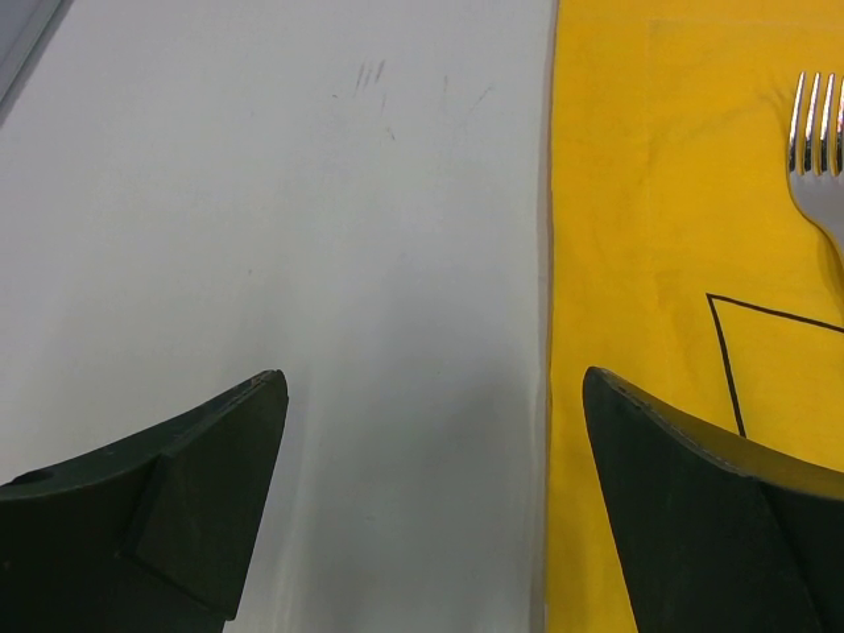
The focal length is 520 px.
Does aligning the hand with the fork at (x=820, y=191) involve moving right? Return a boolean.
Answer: True
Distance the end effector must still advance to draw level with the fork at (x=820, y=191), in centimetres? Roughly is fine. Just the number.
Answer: 10
